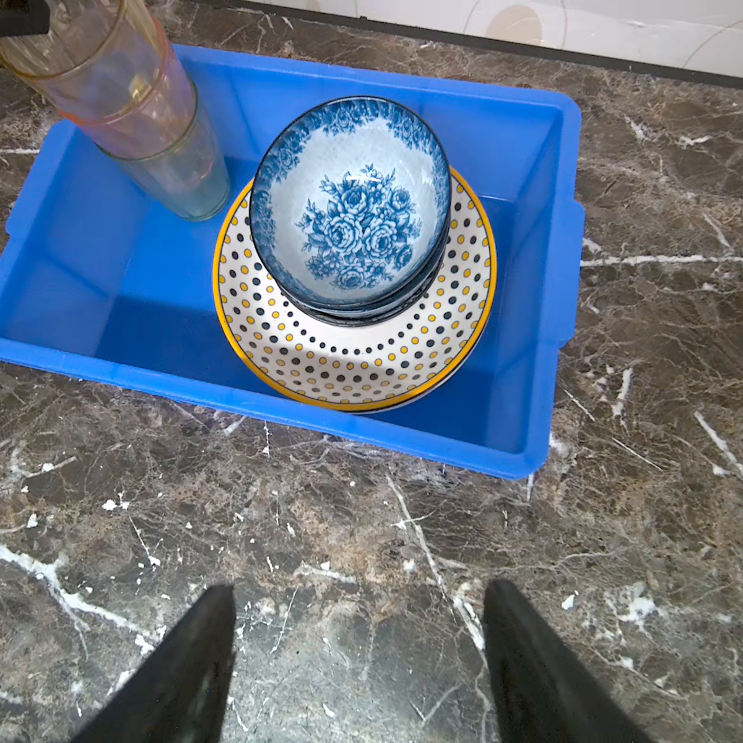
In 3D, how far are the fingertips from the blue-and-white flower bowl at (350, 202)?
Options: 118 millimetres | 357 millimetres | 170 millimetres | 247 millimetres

247 millimetres

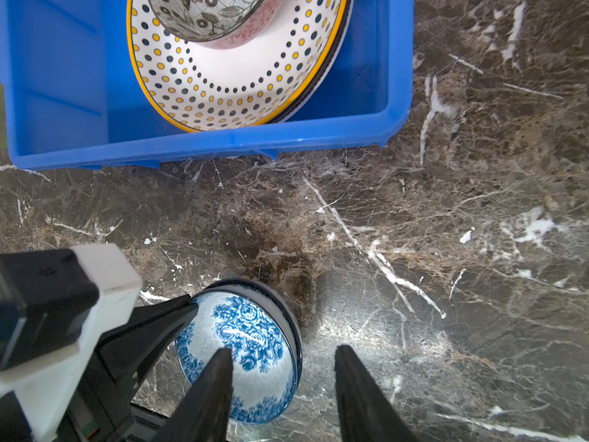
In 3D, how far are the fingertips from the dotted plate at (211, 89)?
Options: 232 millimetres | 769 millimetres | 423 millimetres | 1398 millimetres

232 millimetres

